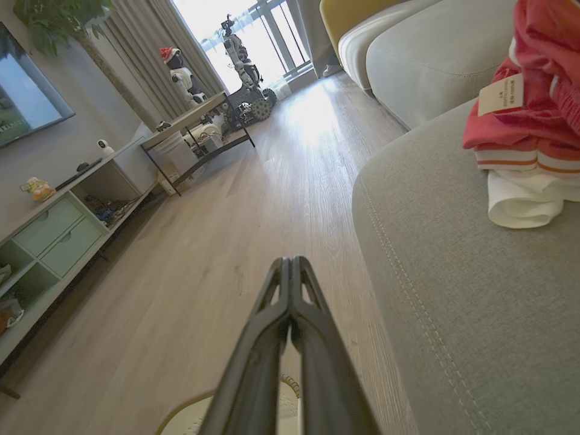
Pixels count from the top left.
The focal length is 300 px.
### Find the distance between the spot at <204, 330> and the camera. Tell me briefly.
Around 0.89 metres.

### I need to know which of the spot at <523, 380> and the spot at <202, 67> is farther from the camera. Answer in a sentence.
The spot at <202, 67> is further.

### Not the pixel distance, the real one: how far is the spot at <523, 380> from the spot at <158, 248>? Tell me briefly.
1.71 metres

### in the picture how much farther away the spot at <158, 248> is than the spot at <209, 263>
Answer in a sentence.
It's 0.44 metres deeper.

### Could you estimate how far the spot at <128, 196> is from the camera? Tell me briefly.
Close to 2.17 metres.

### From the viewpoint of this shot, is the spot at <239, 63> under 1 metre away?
No

